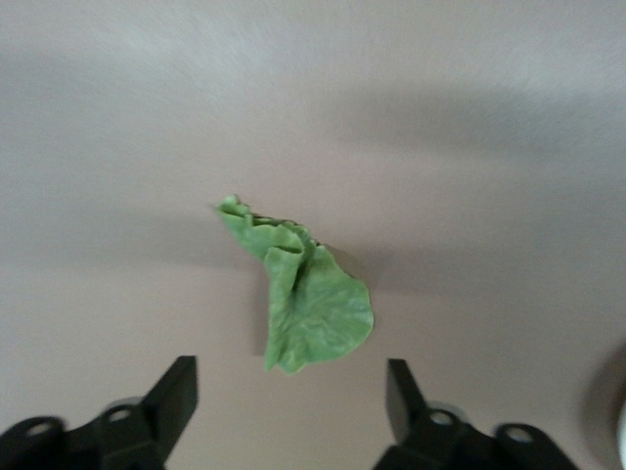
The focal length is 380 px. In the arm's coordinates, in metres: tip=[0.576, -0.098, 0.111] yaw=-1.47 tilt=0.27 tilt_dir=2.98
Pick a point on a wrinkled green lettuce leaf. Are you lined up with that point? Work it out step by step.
Wrinkled green lettuce leaf: at (320, 308)
Where the gripper would land: (311, 275)
Offset right in the picture ≈ 0.005 m
Offset up in the picture ≈ -0.029 m
Picture right, in the arm's axes = (cos(yaw), sin(yaw)) = (cos(-1.47), sin(-1.47)) = (0.101, -0.995)
Picture up, in the arm's axes = (-sin(yaw), cos(yaw)) = (0.995, 0.101)
Move = offset right × picture right + offset up × picture up = 0.005 × (0.101, -0.995) + (-0.029) × (0.995, 0.101) = (-0.028, -0.008) m
Target = tip + move = (0.576, -0.098) + (-0.028, -0.008) = (0.548, -0.106) m
Length of the move = √((-0.028)² + (-0.008)²) = 0.029 m
Lined up (within 0.02 m)? 0.029 ≥ 0.02, so no
